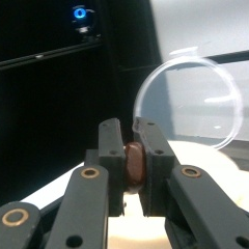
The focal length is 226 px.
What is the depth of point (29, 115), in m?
1.269
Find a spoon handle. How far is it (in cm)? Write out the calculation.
Location: (134, 165)
Opposite edges: (135, 141), (135, 186)
Apparent size = 186 - 141 = 45 px
True size ≈ 1.7 cm
Depth = focal length · true size / apparent size = 226 · 1.7 / 45 = 8.5 cm
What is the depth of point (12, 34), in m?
1.164
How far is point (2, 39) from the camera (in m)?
1.135
